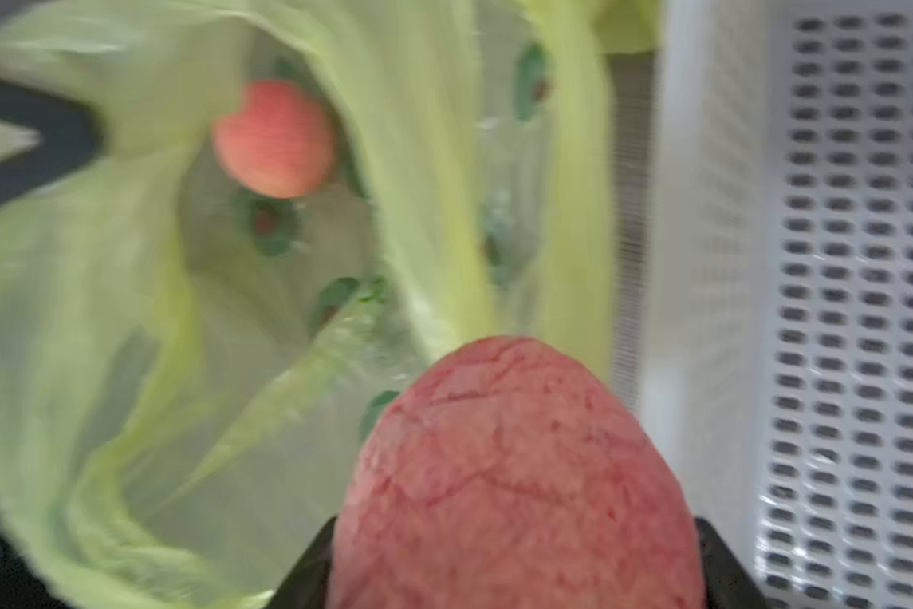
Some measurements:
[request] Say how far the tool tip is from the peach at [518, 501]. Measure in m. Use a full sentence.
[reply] Distance from the claw tips to the peach at [518, 501] is estimated at 0.033 m.
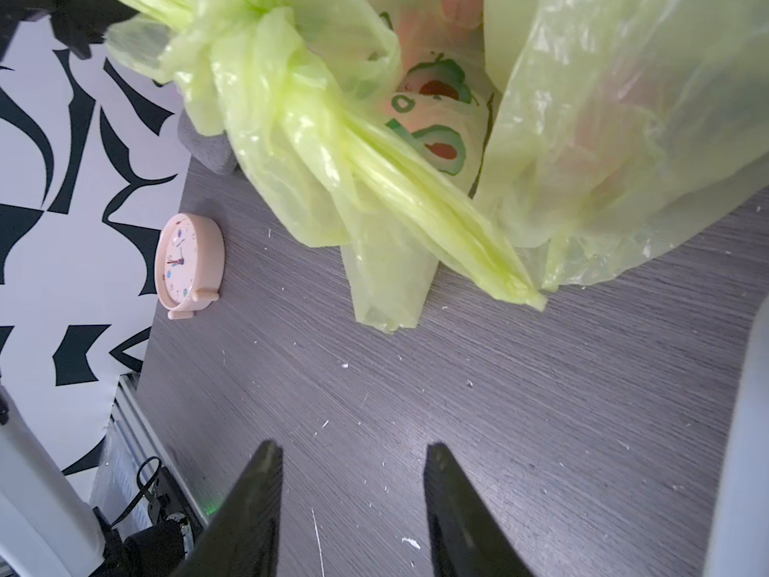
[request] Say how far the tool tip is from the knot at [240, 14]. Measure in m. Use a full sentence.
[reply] Distance from the claw tips to the knot at [240, 14] is estimated at 0.137 m.
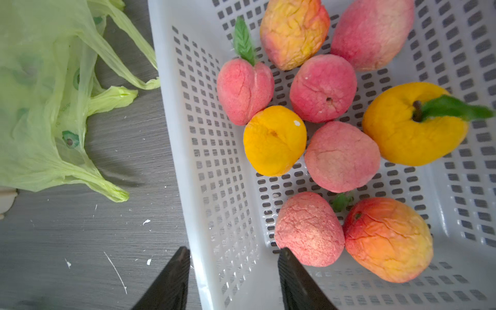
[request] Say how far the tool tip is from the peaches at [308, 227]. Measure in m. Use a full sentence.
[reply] Distance from the claw tips to the peaches at [308, 227] is estimated at 0.090 m.
